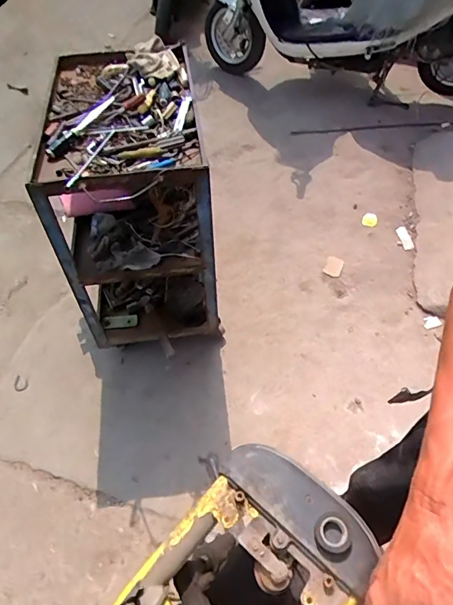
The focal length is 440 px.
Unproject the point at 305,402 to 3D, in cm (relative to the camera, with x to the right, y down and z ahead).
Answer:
(24.3, 30.6, 135.3)

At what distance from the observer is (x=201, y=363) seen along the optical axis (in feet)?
4.60

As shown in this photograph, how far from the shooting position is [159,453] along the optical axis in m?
1.25

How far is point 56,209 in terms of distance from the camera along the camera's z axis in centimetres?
171.8

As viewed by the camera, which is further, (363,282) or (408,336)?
(363,282)

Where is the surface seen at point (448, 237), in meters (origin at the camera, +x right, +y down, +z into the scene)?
(0.828, -0.244, 1.649)

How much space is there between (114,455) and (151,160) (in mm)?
797

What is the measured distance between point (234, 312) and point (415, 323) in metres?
0.63

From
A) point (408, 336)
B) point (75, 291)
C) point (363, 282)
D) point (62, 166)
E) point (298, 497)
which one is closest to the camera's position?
point (298, 497)

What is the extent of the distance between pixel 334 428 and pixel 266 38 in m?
1.95

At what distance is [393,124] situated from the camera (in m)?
2.15

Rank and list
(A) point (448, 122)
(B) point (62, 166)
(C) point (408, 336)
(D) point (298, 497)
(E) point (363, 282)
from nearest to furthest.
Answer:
(D) point (298, 497) < (B) point (62, 166) < (C) point (408, 336) < (E) point (363, 282) < (A) point (448, 122)

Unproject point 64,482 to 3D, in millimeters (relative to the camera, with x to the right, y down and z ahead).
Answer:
(-446, 494, 1213)

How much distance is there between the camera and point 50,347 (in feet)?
4.72

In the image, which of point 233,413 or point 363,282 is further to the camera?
point 363,282

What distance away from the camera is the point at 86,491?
1203 millimetres

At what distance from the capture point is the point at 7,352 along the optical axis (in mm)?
1421

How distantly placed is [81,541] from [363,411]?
2.835 feet

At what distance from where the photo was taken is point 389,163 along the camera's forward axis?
77.66 inches

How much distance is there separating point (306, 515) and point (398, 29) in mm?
2033

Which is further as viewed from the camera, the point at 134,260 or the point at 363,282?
the point at 363,282

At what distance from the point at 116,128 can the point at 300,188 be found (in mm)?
1026

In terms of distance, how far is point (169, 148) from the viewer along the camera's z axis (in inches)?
39.72
